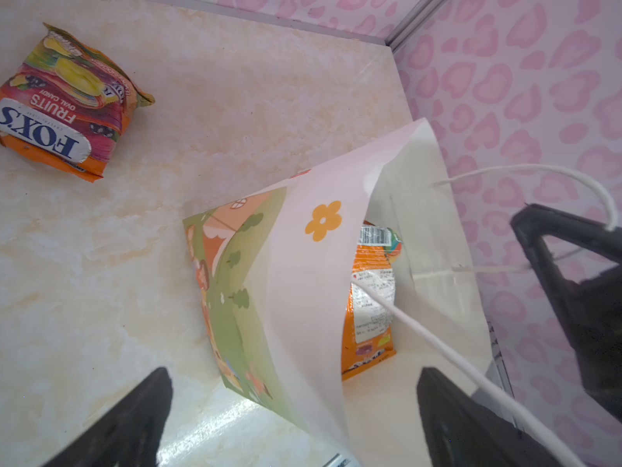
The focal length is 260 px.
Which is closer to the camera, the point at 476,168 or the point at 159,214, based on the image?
the point at 159,214

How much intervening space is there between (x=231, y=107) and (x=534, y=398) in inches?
35.11

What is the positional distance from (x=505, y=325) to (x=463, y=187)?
33.7 centimetres

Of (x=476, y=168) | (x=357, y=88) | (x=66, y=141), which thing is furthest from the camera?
(x=476, y=168)

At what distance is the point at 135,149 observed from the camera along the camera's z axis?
0.32 metres

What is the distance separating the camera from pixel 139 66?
1.118 feet

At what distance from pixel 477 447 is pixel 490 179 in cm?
69.2

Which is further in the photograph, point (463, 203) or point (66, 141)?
point (463, 203)

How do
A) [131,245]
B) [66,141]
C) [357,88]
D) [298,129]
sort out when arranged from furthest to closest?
1. [357,88]
2. [298,129]
3. [131,245]
4. [66,141]

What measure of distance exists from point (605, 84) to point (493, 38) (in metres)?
0.22

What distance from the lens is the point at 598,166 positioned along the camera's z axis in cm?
48.6

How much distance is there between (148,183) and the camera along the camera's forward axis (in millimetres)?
326

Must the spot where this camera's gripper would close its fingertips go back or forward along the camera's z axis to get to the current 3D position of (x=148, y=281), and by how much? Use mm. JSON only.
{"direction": "forward", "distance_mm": 214}

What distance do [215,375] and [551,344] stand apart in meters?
0.71

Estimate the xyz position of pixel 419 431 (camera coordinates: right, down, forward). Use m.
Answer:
(0.071, 0.122, 0.177)

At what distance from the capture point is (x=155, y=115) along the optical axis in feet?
1.12

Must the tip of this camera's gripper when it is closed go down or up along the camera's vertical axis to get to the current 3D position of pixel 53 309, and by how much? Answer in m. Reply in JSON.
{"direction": "down", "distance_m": 0.025}

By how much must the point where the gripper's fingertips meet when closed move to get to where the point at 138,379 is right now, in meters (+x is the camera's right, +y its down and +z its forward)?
(-0.194, 0.107, 0.194)

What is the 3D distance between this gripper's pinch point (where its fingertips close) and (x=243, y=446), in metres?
0.33

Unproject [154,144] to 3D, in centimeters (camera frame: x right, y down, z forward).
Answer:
(-21.0, -11.2, 33.7)

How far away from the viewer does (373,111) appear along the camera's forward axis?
0.58 metres

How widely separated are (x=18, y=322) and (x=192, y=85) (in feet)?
1.11

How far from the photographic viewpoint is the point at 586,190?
0.51 metres

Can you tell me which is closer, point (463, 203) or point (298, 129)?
point (298, 129)

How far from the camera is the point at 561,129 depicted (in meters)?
0.52

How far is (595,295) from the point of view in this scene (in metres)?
0.16

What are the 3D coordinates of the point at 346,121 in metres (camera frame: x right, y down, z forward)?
(0.070, -0.213, 0.535)
